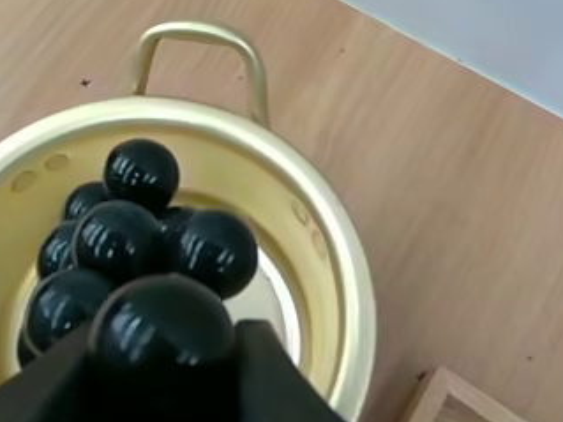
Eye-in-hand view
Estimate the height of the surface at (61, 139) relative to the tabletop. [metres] 0.065
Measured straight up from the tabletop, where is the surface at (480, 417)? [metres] 0.021
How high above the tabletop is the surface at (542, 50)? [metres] 0.033
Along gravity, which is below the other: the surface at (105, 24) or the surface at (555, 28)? surface at (105, 24)
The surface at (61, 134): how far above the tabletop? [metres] 0.067
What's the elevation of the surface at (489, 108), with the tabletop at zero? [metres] 0.000
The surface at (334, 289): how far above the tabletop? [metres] 0.070
